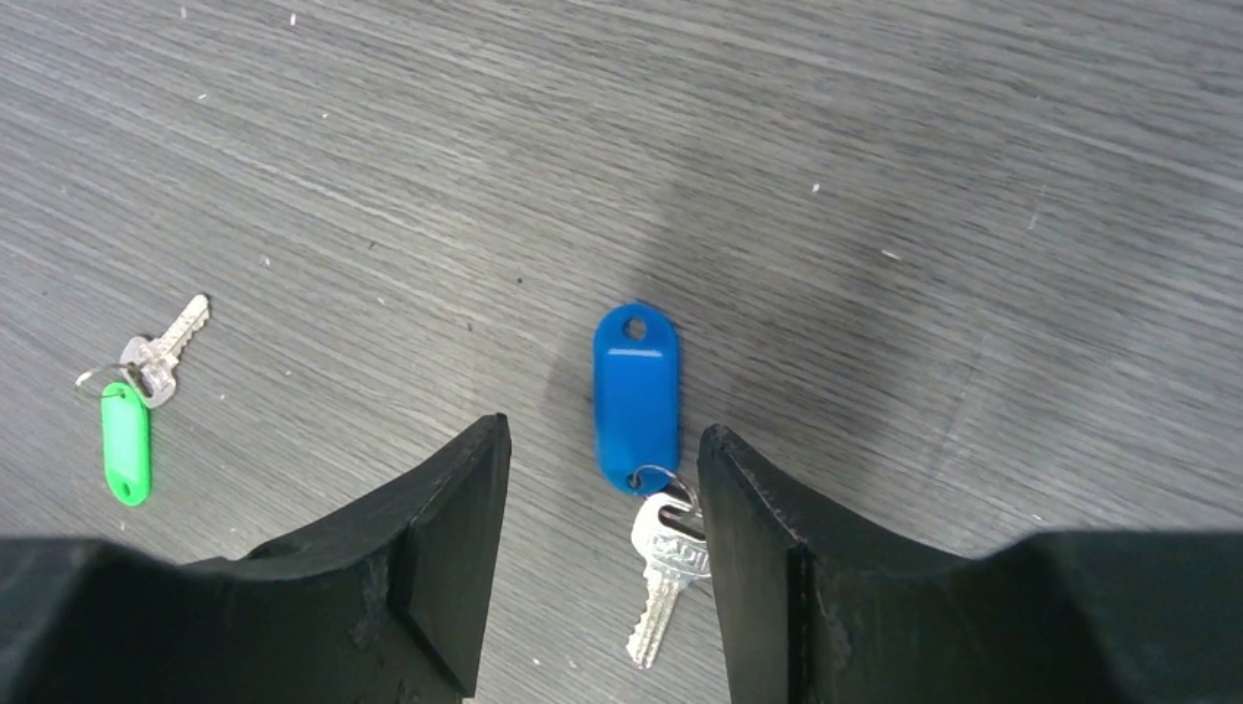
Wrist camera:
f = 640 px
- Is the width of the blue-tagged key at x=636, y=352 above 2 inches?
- no
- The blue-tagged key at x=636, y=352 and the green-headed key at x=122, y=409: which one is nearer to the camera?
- the blue-tagged key
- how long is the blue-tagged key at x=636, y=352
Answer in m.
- approximately 0.048 metres
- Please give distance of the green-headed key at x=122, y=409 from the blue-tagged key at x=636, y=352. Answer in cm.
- approximately 20.1 centimetres
